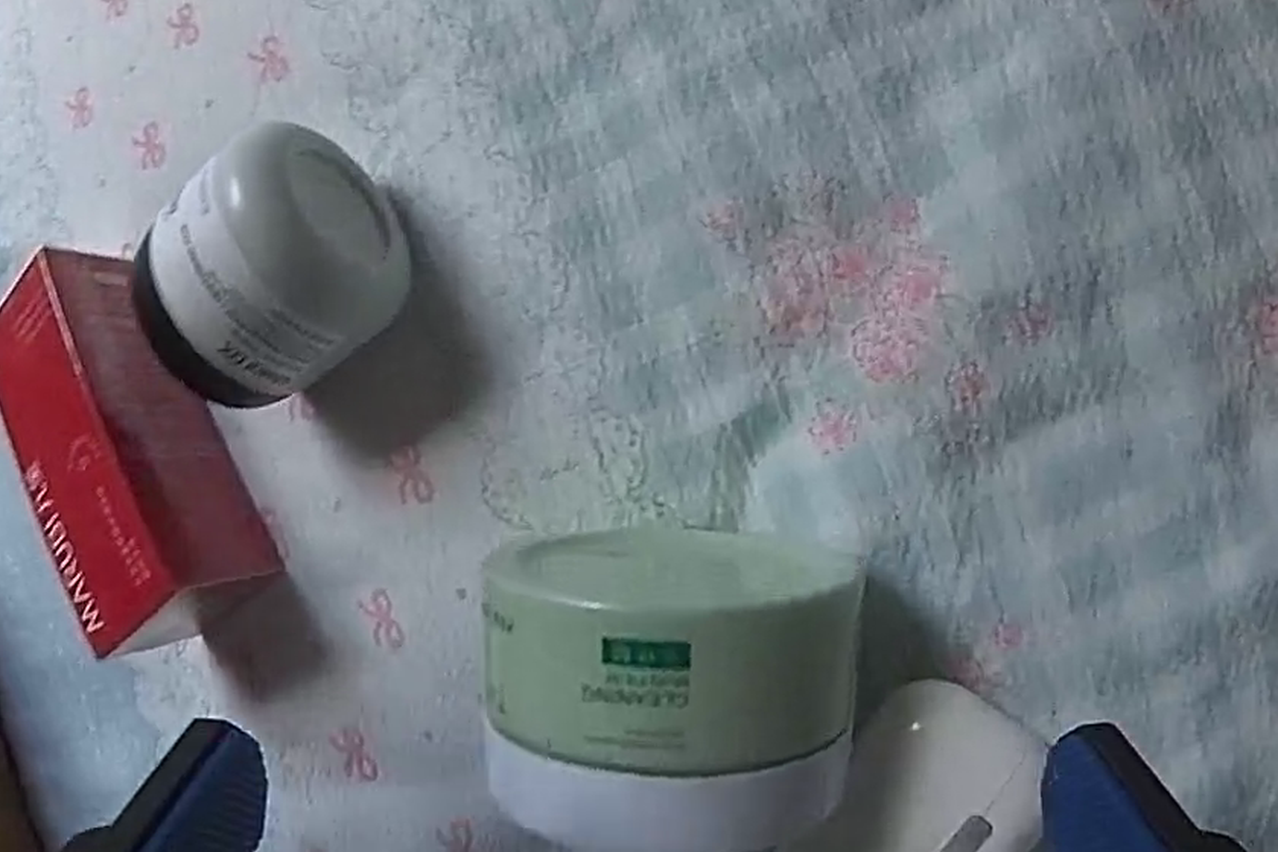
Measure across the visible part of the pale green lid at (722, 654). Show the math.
True span ≈ 5.9 cm
Edge pixels: (486, 639), (853, 663)
Apparent span = √((853 − 486)² + (663 − 639)²) = 368 px
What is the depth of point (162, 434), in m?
0.208
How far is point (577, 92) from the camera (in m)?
0.193
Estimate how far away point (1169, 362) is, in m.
0.157
